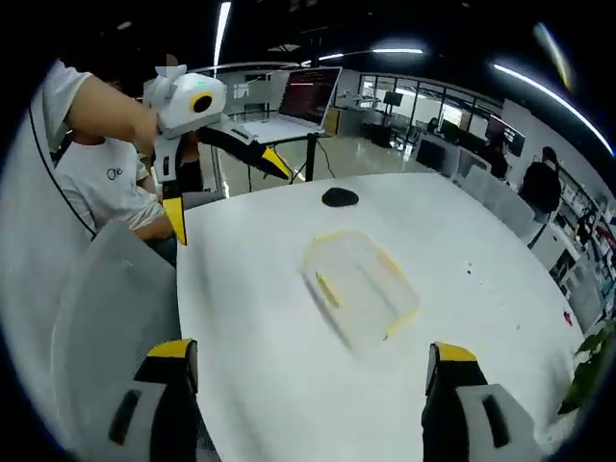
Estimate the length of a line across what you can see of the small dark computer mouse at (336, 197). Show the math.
Actual size ≈ 9.7 cm
Edge pixels: (322, 197), (357, 197)
Size in the image = 357 - 322 = 35 px
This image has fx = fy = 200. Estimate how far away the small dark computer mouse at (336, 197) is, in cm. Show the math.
Distance = focal length × actual size / size in the image = 200 × 9.7 / 35 = 55.4 cm
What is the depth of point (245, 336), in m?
0.26
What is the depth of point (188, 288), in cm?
30.7
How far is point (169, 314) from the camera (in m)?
0.27
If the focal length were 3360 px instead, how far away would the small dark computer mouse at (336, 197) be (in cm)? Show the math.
Distance = focal length × actual size / size in the image = 3360 × 9.7 / 35 = 931.2 cm
